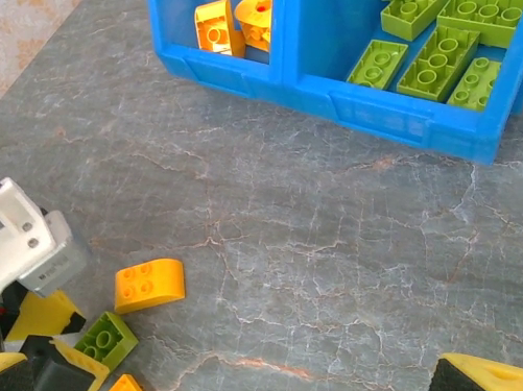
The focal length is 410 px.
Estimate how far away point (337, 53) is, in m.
0.329
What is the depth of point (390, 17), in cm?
33.4
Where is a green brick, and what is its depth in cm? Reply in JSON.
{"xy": [108, 342], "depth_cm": 32.7}
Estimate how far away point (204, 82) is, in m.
0.393
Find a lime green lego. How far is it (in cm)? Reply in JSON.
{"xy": [445, 56], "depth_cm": 30.4}
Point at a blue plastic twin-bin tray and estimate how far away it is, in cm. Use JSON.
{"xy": [326, 15], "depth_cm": 29.5}
